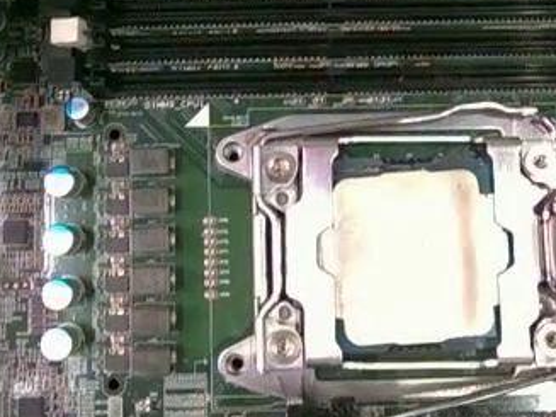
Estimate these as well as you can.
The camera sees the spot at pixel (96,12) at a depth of 17 centimetres.
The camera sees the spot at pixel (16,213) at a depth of 18 centimetres.
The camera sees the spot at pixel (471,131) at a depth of 18 centimetres.
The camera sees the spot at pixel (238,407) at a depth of 18 centimetres.
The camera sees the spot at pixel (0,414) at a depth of 18 centimetres.
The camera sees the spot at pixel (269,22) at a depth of 18 centimetres.
